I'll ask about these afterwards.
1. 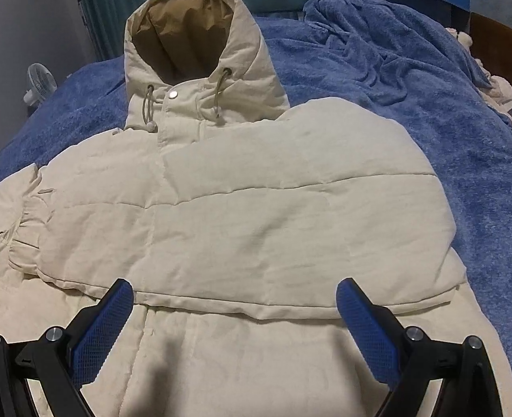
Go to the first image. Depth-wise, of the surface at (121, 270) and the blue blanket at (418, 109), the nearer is the surface at (121, 270).
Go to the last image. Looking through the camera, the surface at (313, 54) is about 20.8 inches away.
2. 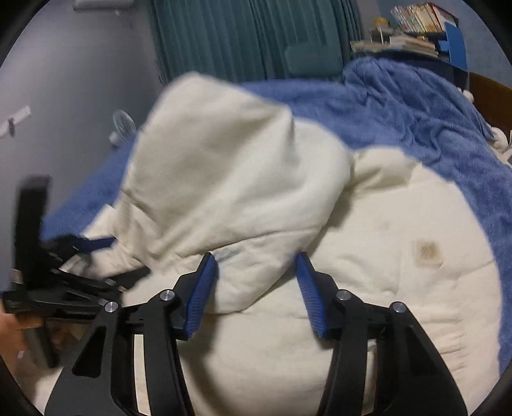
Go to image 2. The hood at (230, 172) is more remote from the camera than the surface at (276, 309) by 1.0 inches.
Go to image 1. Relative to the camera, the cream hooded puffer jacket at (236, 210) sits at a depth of 7.4 inches.
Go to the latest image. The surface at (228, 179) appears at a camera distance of 5.5 inches.
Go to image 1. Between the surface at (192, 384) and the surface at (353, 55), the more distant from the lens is the surface at (353, 55).
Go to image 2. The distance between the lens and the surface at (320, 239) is 5.8 inches.
